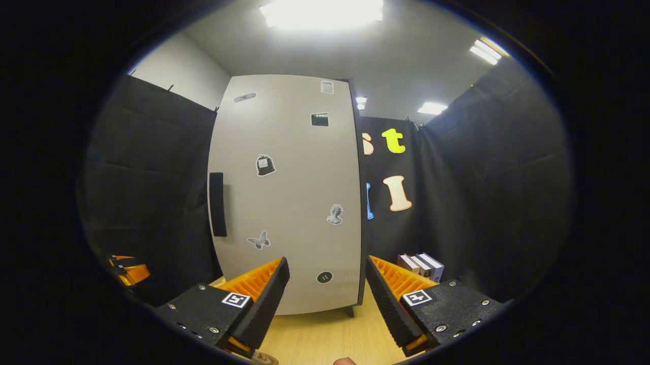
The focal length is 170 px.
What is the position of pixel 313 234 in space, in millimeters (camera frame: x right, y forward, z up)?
(-29, 351, -125)

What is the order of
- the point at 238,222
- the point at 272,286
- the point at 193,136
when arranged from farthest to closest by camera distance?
the point at 193,136 > the point at 238,222 > the point at 272,286

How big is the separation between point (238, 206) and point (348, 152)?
28.6 cm

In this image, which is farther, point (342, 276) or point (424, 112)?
point (424, 112)

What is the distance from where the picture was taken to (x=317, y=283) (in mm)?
345

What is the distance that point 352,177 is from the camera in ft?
1.25

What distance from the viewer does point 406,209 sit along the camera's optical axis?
990 millimetres

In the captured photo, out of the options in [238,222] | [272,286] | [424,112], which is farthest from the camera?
[424,112]

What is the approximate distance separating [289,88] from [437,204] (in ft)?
3.48

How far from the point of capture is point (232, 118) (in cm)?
30.8

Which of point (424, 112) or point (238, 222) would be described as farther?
point (424, 112)

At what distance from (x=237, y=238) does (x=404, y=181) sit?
107.2 cm

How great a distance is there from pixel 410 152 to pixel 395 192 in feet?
1.34

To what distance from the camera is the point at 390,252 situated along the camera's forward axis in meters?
0.91

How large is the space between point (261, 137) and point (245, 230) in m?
0.24

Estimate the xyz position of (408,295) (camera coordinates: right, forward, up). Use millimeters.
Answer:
(46, 61, -69)

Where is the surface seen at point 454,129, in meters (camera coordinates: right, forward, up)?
(0.828, 0.734, 0.418)

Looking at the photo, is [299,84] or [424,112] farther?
[424,112]

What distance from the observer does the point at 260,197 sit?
1.066 feet

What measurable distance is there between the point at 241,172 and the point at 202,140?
97.5 centimetres

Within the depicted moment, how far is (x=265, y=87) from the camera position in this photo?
0.33 meters

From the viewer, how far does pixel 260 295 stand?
0.234 feet

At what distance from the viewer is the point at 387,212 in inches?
39.27
